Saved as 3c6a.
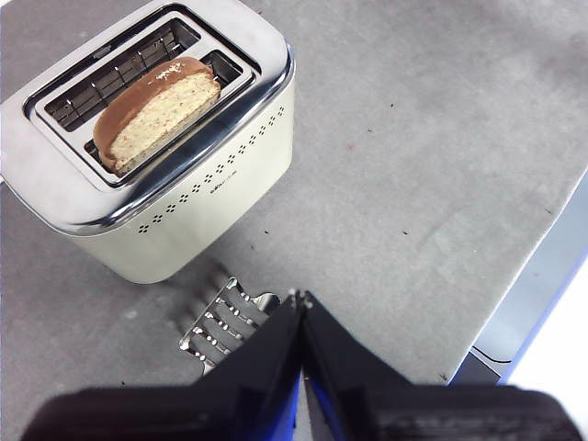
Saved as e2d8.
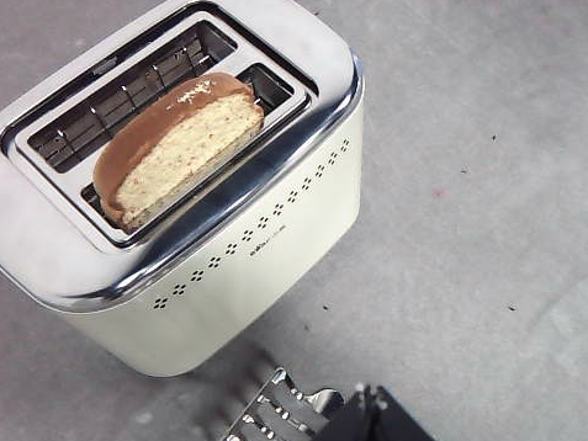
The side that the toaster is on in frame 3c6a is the left.
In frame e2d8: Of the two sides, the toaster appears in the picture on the left.
